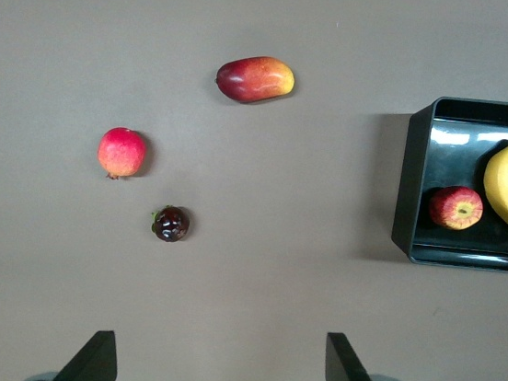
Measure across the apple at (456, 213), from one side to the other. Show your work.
Real size ≈ 6.7 cm
Edges: (456, 187), (456, 229)
Apparent size = 229 - 187 = 42 px
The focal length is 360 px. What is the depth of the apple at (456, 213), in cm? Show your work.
Depth = focal length * real size / apparent size = 360 * 6.7 / 42 = 57.4 cm
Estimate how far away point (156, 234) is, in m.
0.604
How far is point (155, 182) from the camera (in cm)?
63.3
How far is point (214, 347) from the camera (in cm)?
67.7
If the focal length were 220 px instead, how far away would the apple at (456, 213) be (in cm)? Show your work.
Depth = focal length * real size / apparent size = 220 * 6.7 / 42 = 35.1 cm
